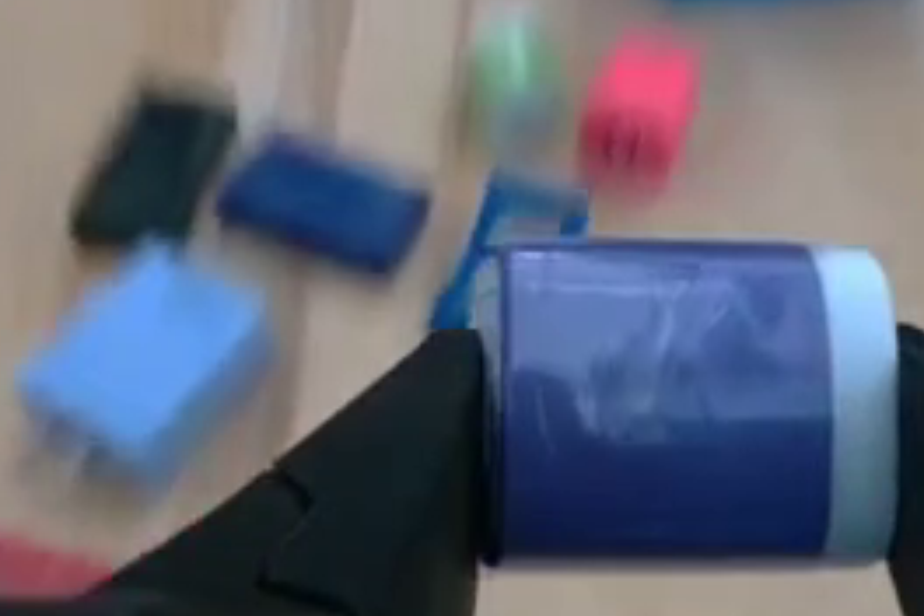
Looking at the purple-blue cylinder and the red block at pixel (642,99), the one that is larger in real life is the red block.
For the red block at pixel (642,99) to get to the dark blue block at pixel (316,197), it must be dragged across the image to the left.
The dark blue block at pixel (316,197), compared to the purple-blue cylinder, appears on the left side in the image.
